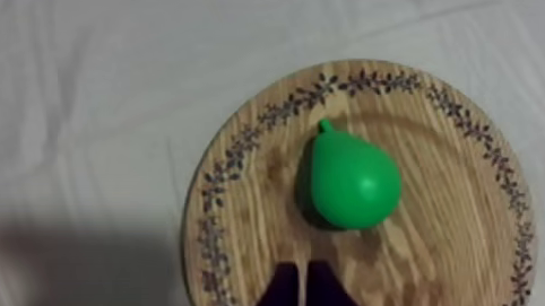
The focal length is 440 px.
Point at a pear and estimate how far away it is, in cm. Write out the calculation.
Pixel: (354, 168)
Opposite edges: (311, 162), (395, 207)
Size in the image = √((395 − 311)² + (207 − 162)²) = 95 px
Physical size ≈ 7.3 cm
Distance from the camera = focal length × physical size ÷ size in the image = 440 × 7.3 ÷ 95 = 33.8 cm
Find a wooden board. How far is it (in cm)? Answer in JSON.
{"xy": [433, 270], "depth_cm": 36.2}
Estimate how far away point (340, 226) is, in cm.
33.0
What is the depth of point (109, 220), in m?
0.34
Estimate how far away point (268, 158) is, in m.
0.36
